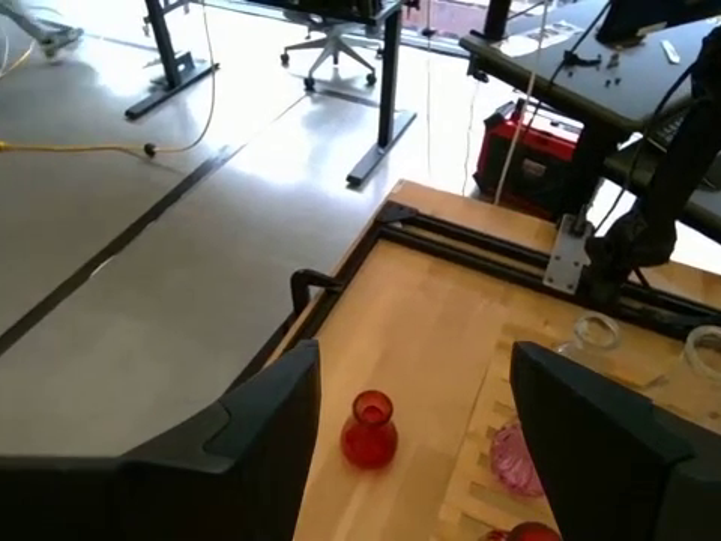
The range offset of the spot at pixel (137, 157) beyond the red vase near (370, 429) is 1.89 m.
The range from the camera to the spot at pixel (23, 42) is 3.22 m.
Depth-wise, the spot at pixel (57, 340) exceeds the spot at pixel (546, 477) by 1.57 m.
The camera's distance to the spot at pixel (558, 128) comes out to 1.90 m.
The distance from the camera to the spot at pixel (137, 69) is 2.98 m.
